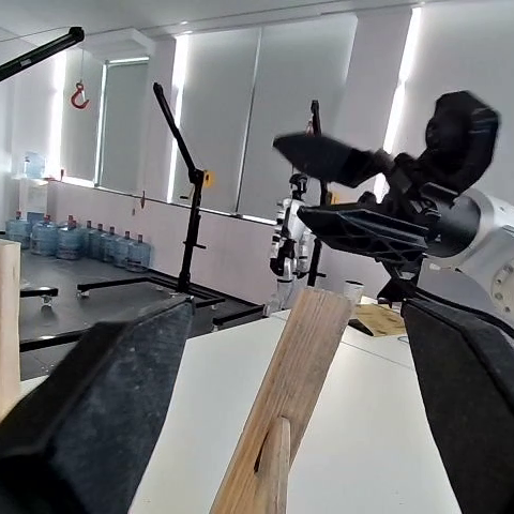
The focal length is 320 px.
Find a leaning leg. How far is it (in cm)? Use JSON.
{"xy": [293, 395], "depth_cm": 14.3}
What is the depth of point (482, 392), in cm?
6.1
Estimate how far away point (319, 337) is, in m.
0.147
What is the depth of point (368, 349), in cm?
80.5
